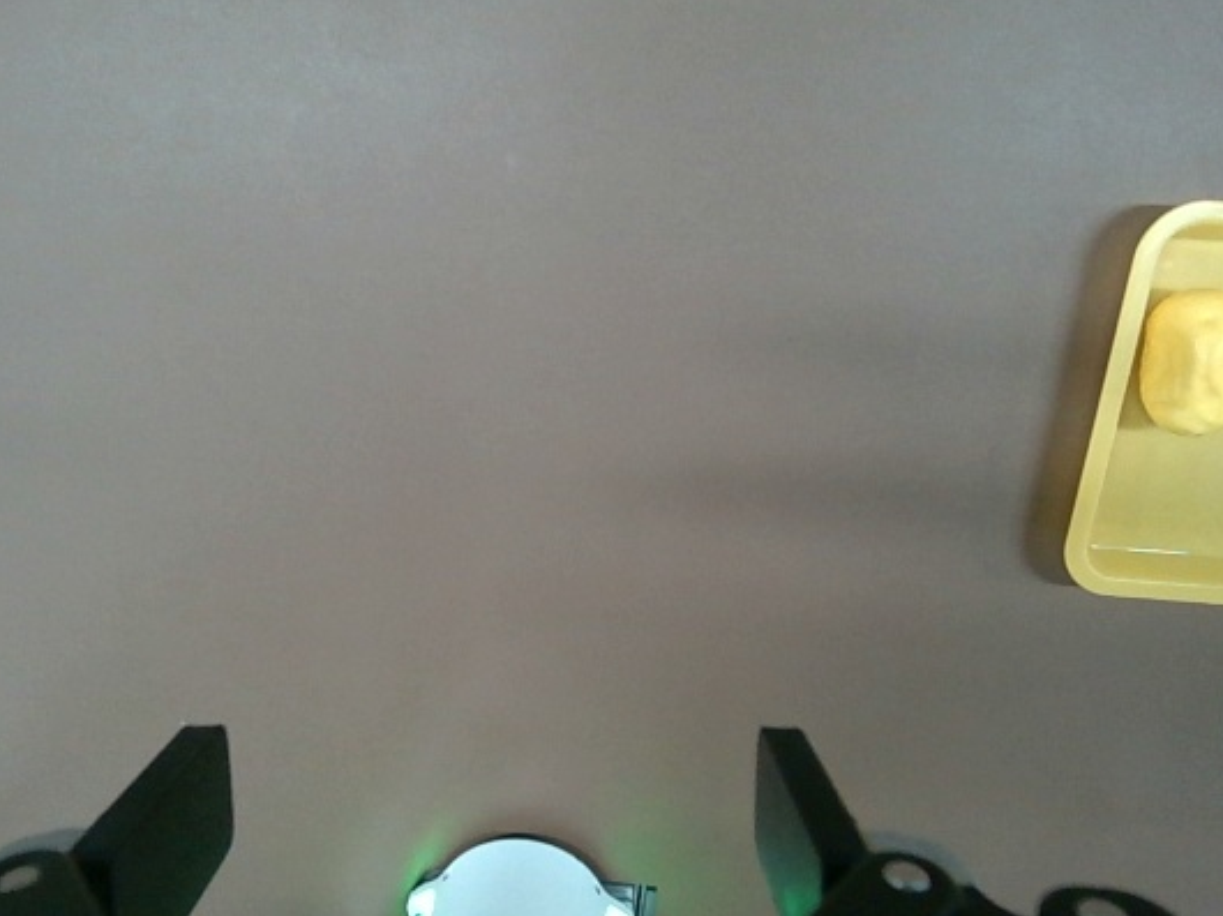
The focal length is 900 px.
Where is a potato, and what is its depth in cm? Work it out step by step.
Position in the image: (1201, 365)
Opposite edges: (1188, 435), (1211, 289)
Size in pixels = √((1211 − 1188)² + (435 − 289)²) = 148 px
Actual size ≈ 9.1 cm
Depth = focal length × actual size ÷ size in pixels = 900 × 9.1 ÷ 148 = 55.3 cm
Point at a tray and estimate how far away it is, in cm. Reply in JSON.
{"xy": [1108, 476], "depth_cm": 60.4}
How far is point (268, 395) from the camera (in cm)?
63.6
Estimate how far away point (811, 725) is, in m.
0.672
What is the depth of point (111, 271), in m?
0.620
